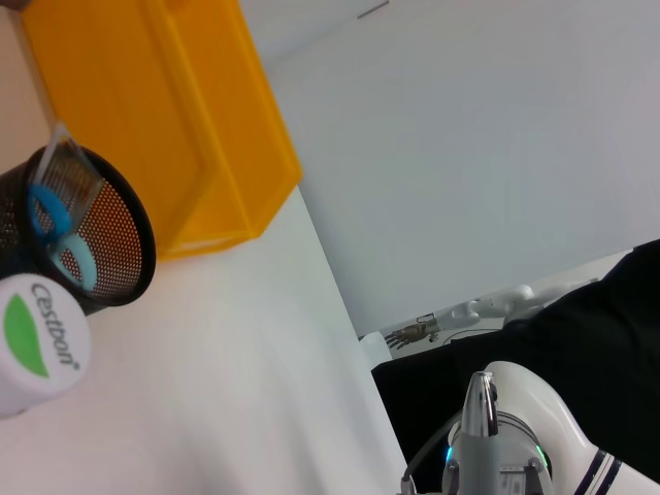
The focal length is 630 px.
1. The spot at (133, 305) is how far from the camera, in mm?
About 468 mm from the camera.
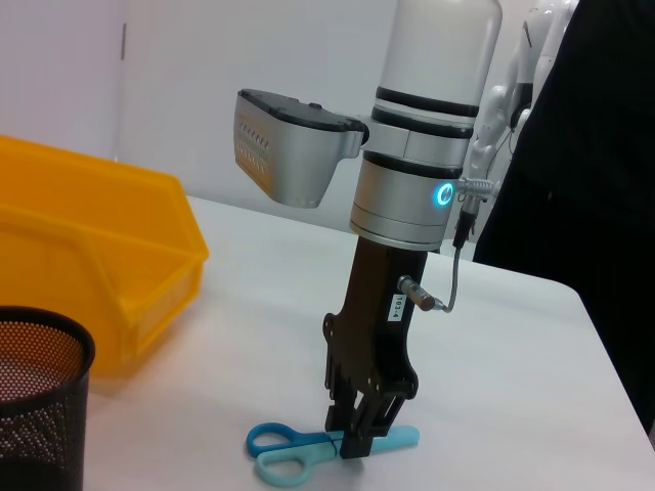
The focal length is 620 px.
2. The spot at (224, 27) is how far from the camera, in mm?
About 785 mm from the camera.
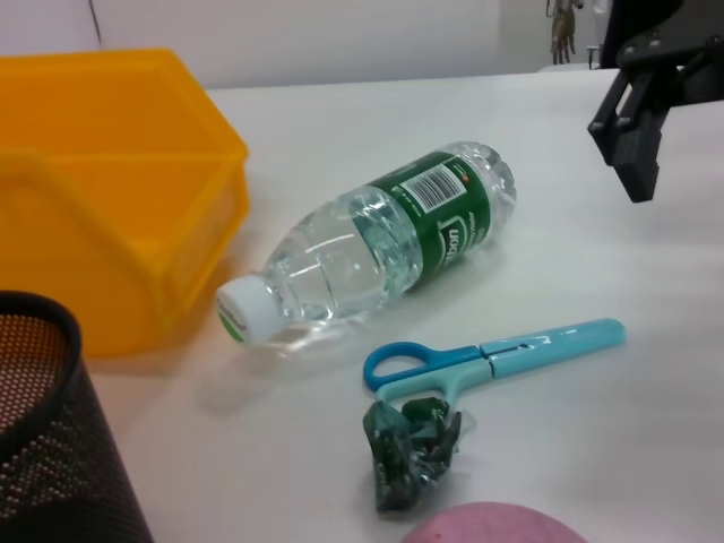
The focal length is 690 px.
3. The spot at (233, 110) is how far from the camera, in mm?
About 655 mm from the camera.
